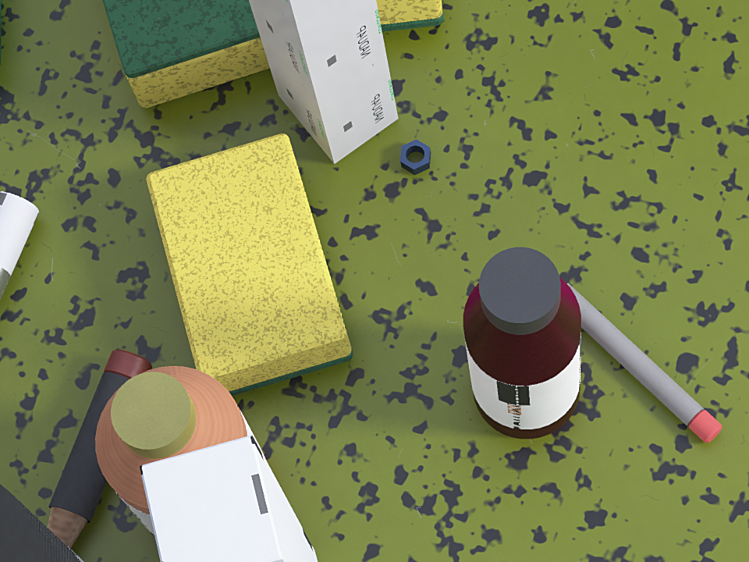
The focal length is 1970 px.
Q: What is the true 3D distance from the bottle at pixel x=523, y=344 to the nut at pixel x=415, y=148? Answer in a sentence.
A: Measured point to point, the bottle at pixel x=523, y=344 and the nut at pixel x=415, y=148 are 171 millimetres apart.
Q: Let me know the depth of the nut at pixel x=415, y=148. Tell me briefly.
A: The nut at pixel x=415, y=148 sits 883 millimetres from the camera.
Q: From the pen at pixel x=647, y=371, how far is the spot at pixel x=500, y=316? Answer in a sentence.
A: The 3D distance between the pen at pixel x=647, y=371 and the spot at pixel x=500, y=316 comes to 131 millimetres.
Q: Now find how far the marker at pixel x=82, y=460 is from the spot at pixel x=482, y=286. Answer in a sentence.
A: The straight-line distance between the spot at pixel x=482, y=286 and the marker at pixel x=82, y=460 is 207 millimetres.
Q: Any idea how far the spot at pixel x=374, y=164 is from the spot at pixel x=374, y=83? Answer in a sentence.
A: The distance separating the spot at pixel x=374, y=164 and the spot at pixel x=374, y=83 is roughly 51 millimetres.
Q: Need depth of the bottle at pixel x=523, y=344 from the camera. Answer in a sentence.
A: Looking through the camera, the bottle at pixel x=523, y=344 is about 739 millimetres away.
